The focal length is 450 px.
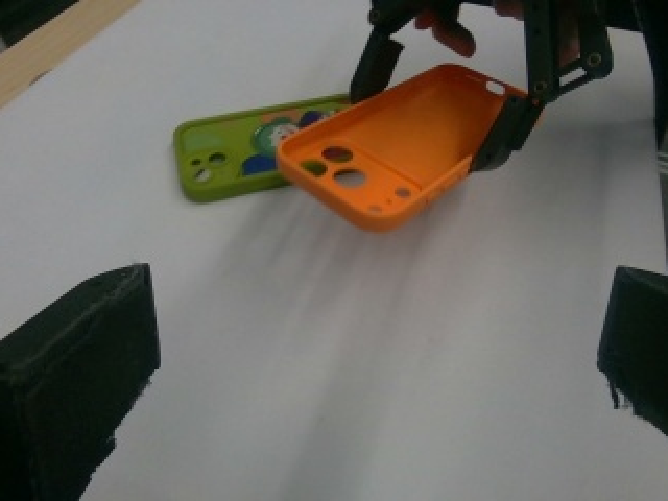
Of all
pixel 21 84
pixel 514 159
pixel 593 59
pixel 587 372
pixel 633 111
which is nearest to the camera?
pixel 593 59

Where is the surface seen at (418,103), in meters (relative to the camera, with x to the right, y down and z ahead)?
(0.051, -0.089, 0.274)

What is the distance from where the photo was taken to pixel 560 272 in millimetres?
283

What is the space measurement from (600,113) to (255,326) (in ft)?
1.107

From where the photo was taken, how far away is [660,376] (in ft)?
0.241

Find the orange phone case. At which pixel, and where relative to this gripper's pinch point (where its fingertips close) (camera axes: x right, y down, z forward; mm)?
(397, 147), offset (24, -64, 132)

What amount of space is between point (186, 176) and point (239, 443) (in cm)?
17.6

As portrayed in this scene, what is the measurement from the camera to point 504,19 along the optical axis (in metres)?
0.462

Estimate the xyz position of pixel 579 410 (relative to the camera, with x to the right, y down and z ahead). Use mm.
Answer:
(128, 83, 233)

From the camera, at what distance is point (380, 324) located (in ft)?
0.845

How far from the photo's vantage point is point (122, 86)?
1.260 ft

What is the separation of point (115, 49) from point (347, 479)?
1.360 ft

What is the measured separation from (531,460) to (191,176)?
0.261 metres

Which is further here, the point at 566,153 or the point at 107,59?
the point at 107,59

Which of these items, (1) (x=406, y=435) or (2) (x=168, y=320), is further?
(2) (x=168, y=320)

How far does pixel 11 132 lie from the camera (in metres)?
0.348

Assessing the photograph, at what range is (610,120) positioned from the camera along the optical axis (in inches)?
14.80

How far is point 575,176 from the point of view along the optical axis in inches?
13.16
